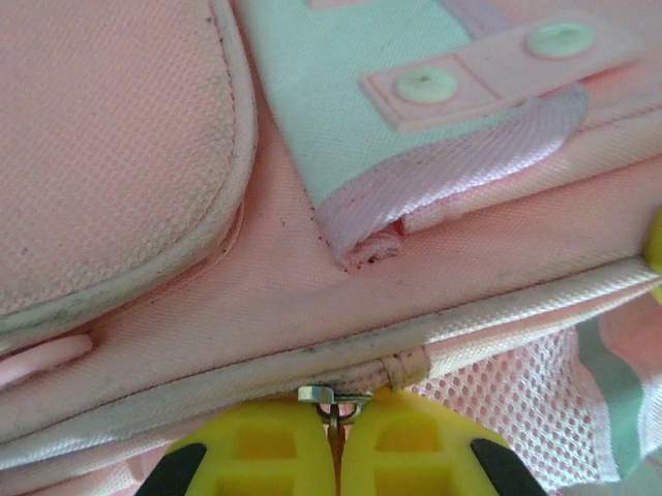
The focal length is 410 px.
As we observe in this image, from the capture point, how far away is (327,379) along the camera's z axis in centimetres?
7.4

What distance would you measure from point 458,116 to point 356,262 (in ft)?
0.113

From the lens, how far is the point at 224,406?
0.080 metres

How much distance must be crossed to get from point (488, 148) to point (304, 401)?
58 mm

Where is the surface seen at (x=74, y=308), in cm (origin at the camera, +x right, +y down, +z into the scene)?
(-4.7, 1.1, 7.3)

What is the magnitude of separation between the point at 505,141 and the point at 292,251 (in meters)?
0.045

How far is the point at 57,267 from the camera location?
7.6 cm

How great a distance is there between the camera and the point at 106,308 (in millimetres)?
76

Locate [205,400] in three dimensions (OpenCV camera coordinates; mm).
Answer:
(-23, 28, 72)

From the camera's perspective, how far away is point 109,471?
8.6cm

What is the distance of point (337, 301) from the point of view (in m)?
0.075

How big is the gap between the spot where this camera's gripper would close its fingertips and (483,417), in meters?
0.039

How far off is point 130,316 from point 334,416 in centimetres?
4.5

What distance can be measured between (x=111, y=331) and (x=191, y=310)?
1.7 centimetres

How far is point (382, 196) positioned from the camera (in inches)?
2.90

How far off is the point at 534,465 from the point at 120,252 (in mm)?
114

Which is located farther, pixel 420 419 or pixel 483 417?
pixel 483 417

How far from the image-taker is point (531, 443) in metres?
0.106

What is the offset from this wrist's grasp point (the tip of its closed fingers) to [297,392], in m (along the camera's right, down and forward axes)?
(-0.008, -0.007, -0.018)

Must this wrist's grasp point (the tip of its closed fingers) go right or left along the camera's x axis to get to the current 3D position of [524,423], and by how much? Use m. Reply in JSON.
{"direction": "right", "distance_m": 0.049}

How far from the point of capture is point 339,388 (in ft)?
0.248

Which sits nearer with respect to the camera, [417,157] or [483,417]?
[417,157]

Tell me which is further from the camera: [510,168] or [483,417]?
[483,417]

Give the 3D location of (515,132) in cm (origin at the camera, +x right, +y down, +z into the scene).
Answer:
(3.4, -2.1, 7.5)
